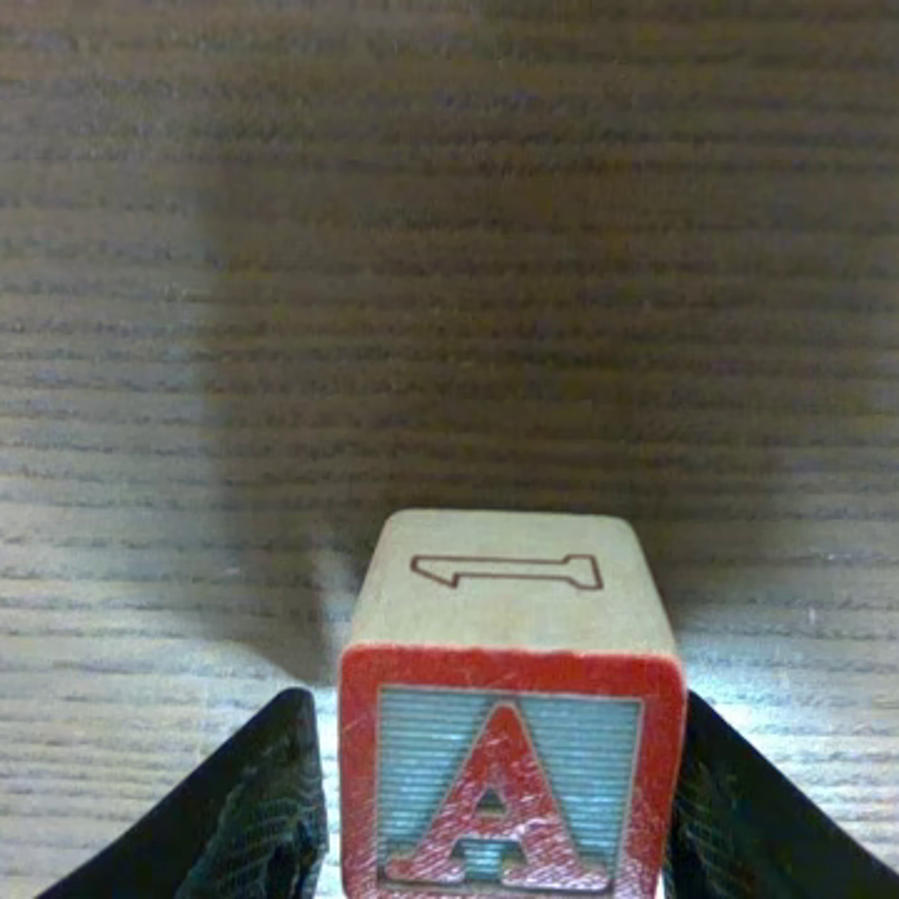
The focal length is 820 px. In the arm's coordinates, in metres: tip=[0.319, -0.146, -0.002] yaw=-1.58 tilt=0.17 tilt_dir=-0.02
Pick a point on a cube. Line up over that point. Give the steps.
Cube: at (510, 760)
Where the gripper would land: (470, 737)
Gap right in the picture ≈ 0.003 m
Gap up in the picture ≈ 0.013 m (measured parallel to the ground, though from here the point appears below the landing spot)
Picture right, in the arm's axes = (cos(yaw), sin(yaw)) = (cos(-1.58), sin(-1.58)) = (-0.009, -1.000)
Picture up, in the arm's axes = (-sin(yaw), cos(yaw)) = (1.000, -0.009)
Move = gap right × picture right + gap up × picture up = 0.003 × (-0.009, -1.000) + 0.013 × (1.000, -0.009) = (0.013, -0.003) m
New position = tip + move = (0.319, -0.146) + (0.013, -0.003) = (0.332, -0.149) m
Length of the move = √(0.013² + (-0.003)²) = 0.013 m
Already lined up (within 0.02 m)? 0.013 < 0.02, so yes
